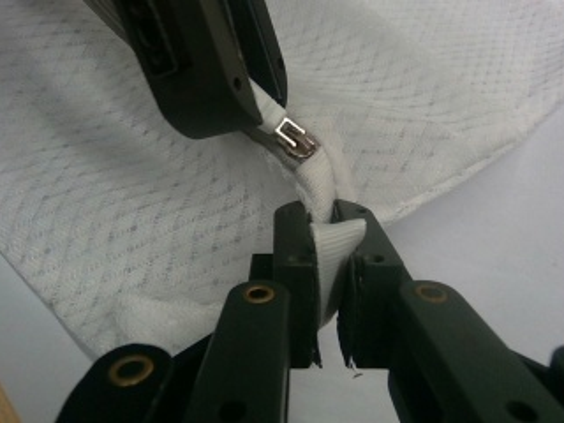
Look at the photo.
Of the slider near <296, 140> and the surface at <171, 101>, the one in front from the camera's view is the surface at <171, 101>.
The surface at <450, 402> appears at a camera distance of 0.05 meters.
From the lens, the surface at <482, 194> is about 0.17 meters away.
When the surface at <145, 154> and the surface at <448, 106> are compared by camera distance, the farther is the surface at <448, 106>.
